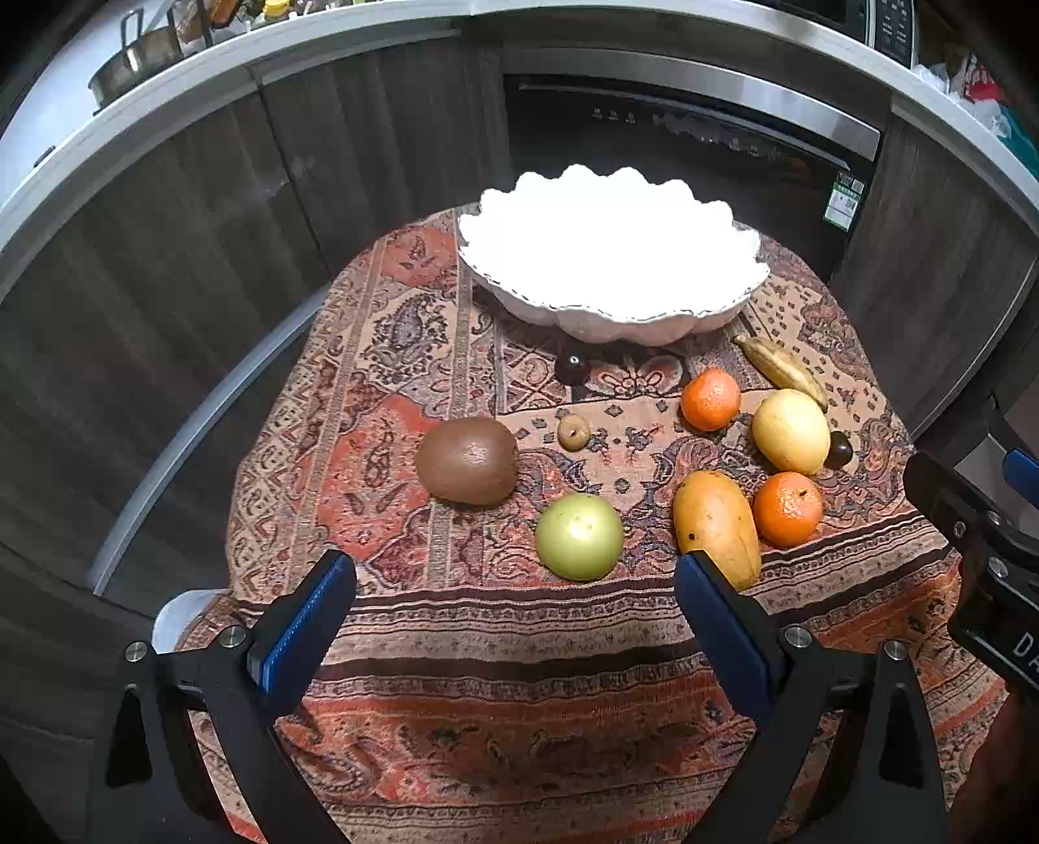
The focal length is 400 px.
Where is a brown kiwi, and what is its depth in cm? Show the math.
Location: (468, 461)
Edge pixels: (415, 462), (517, 462)
Size in pixels = 517 - 415 = 102 px
Real size ≈ 6.0 cm
Depth = focal length · real size / size in pixels = 400 · 6.0 / 102 = 23.5 cm
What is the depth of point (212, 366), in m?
0.395
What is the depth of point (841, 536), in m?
0.208
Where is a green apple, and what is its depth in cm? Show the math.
Location: (579, 537)
Edge pixels: (535, 537), (623, 537)
Size in pixels = 623 - 535 = 88 px
Real size ≈ 4.7 cm
Depth = focal length · real size / size in pixels = 400 · 4.7 / 88 = 21.4 cm
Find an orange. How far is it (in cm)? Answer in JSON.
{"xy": [786, 509], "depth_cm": 19.7}
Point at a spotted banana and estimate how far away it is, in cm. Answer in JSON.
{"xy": [783, 368], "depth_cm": 26.7}
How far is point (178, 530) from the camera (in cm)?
41.3
